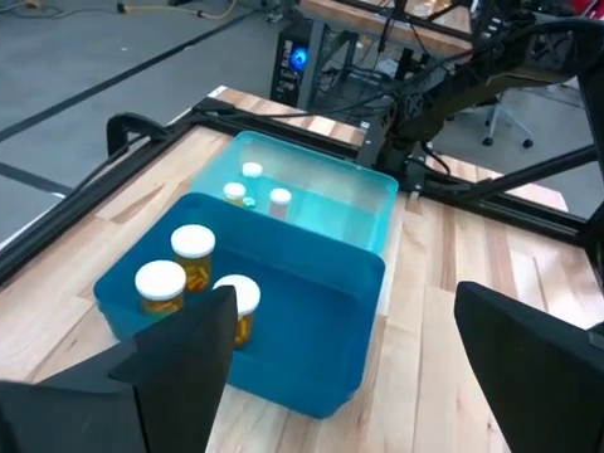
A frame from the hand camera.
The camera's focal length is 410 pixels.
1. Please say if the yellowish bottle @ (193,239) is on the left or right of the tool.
Left.
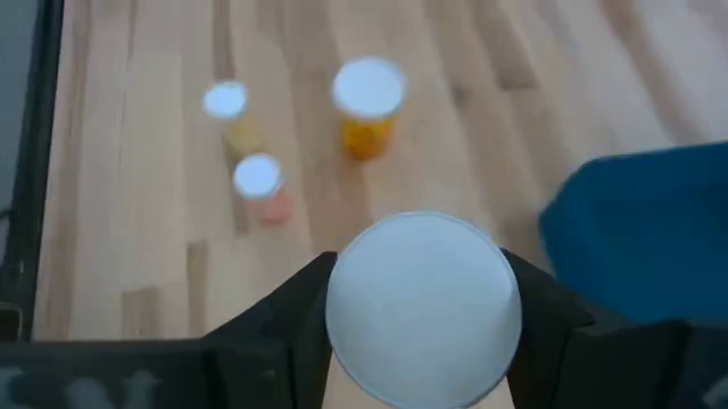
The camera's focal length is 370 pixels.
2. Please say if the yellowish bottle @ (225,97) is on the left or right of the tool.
Left.
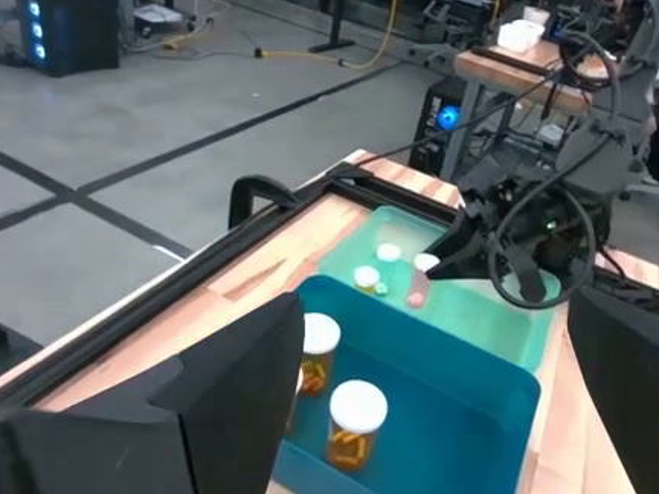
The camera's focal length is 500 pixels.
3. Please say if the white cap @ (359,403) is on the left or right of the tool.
Left.
